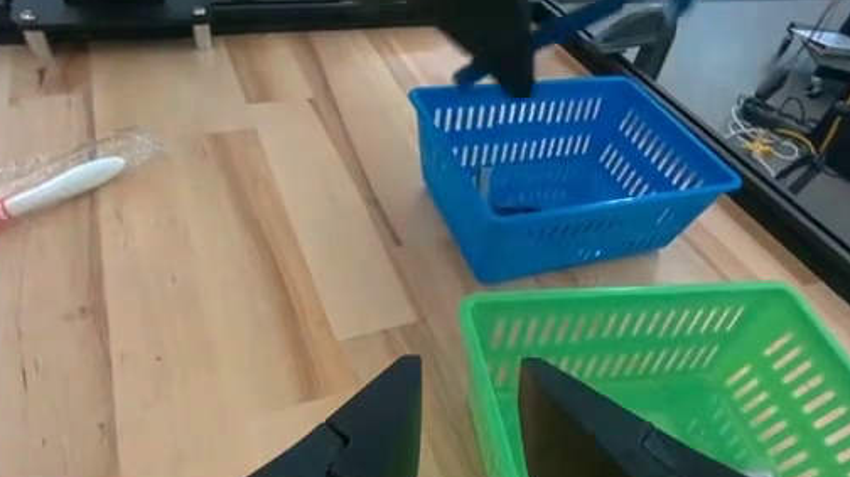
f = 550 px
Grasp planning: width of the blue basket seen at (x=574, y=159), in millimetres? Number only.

155

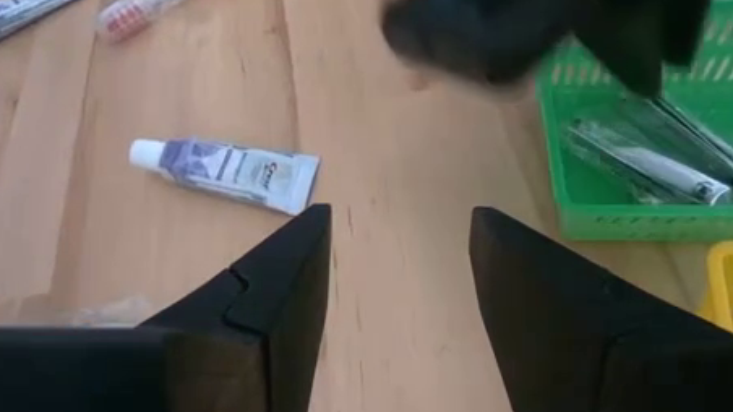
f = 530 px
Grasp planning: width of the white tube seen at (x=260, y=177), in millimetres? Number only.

27

